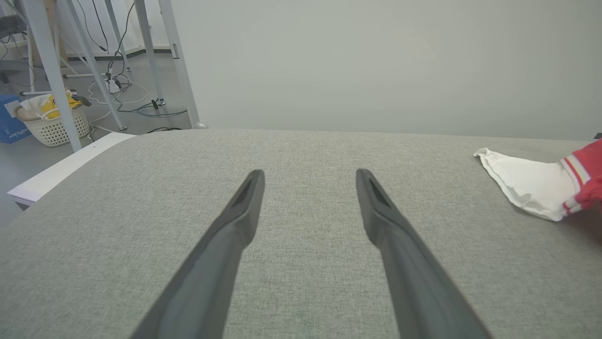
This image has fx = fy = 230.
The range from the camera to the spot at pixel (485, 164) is 30.5 cm.
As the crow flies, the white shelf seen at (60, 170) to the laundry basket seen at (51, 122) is 59.9 cm.
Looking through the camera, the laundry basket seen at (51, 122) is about 95.3 cm away.
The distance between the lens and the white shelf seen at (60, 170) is 59.5 cm.
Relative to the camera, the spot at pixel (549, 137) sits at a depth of 60.1 cm.
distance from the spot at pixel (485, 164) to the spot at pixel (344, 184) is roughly 20.7 cm
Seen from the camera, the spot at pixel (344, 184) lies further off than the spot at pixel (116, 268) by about 8.0 cm.
